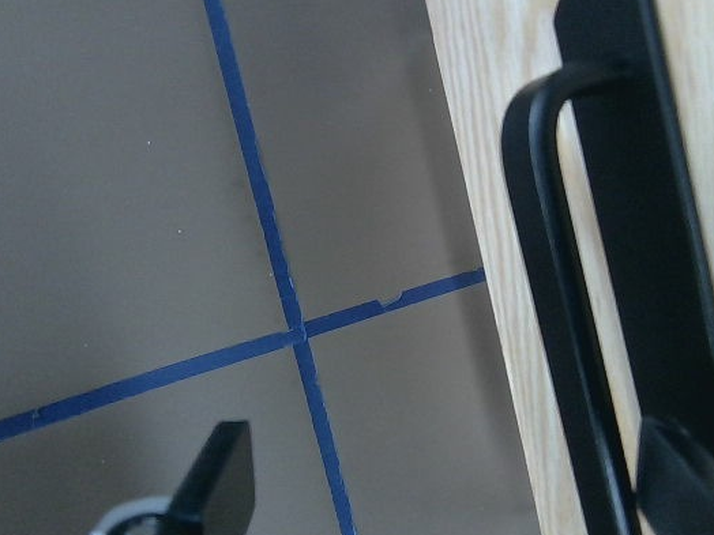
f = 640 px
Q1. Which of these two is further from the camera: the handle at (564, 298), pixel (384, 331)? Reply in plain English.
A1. Looking at the handle at (564, 298) and pixel (384, 331), the one further back is pixel (384, 331).

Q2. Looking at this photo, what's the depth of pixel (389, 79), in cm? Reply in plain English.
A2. The depth of pixel (389, 79) is 38.8 cm.

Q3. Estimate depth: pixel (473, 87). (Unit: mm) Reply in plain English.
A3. Relative to the camera, pixel (473, 87) sits at a depth of 232 mm.

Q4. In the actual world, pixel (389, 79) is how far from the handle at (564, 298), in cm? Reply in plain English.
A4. Pixel (389, 79) and the handle at (564, 298) are 28.0 cm apart.

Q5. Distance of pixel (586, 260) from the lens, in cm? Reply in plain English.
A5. The range from the camera to pixel (586, 260) is 18.8 cm.

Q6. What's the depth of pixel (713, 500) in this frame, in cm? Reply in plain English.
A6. Pixel (713, 500) sits 10.4 cm from the camera.

